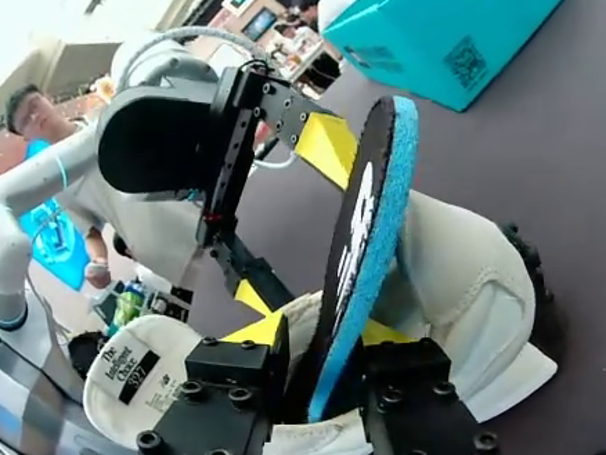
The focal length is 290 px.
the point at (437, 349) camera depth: 7.9 cm
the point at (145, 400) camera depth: 11.8 cm
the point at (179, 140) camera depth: 16.8 cm
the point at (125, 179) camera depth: 15.9 cm
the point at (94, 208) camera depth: 83.2 cm
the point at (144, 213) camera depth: 87.6 cm
